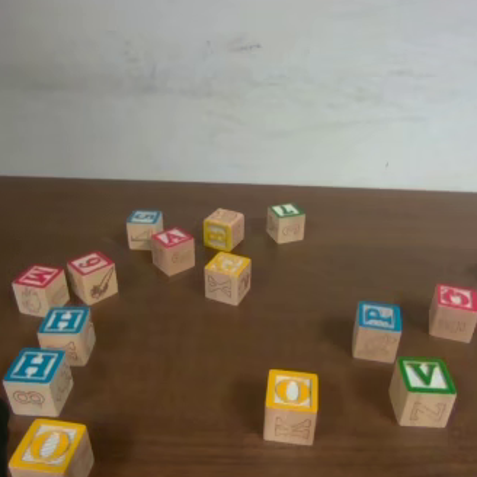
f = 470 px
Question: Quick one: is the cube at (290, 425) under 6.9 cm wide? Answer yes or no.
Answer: yes

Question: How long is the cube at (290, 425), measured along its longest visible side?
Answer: 4.3 cm

